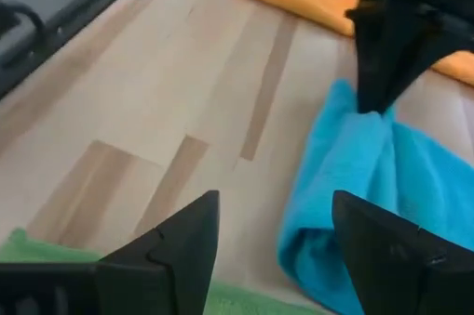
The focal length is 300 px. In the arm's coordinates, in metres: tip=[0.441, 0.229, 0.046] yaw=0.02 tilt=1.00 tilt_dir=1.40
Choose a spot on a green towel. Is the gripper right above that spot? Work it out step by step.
Green towel: pixel (231, 300)
Where the gripper would land: (234, 248)
Error right in the image ≈ -0.002 m
Error up in the image ≈ -0.025 m
Image right, in the arm's axes = (cos(yaw), sin(yaw)) = (cos(0.02), sin(0.02)) = (1.000, 0.020)
Image up, in the arm's axes = (-sin(yaw), cos(yaw)) = (-0.020, 1.000)
Move = error right × image right + error up × image up = -0.002 × (1.000, 0.020) + (-0.025) × (-0.020, 1.000) = (-0.002, -0.025) m
Goal = tip + move = (0.441, 0.229) + (-0.002, -0.025) = (0.439, 0.204) m
Length of the move = √((-0.002)² + (-0.025)²) = 0.025 m
Lined up (within 0.02 m)? 0.025 ≥ 0.02, so no
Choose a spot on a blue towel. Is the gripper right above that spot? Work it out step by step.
Blue towel: pixel (370, 157)
Where the gripper would land: (234, 248)
Error right in the image ≈ 0.073 m
Error up in the image ≈ 0.052 m
Image right, in the arm's axes = (cos(yaw), sin(yaw)) = (cos(0.02), sin(0.02)) = (1.000, 0.020)
Image up, in the arm's axes = (-sin(yaw), cos(yaw)) = (-0.020, 1.000)
Move = error right × image right + error up × image up = 0.073 × (1.000, 0.020) + 0.052 × (-0.020, 1.000) = (0.072, 0.053) m
Goal = tip + move = (0.441, 0.229) + (0.072, 0.053) = (0.513, 0.282) m
Length of the move = √(0.072² + 0.053²) = 0.089 m
Lined up (within 0.02 m)? 0.089 ≥ 0.02, so no
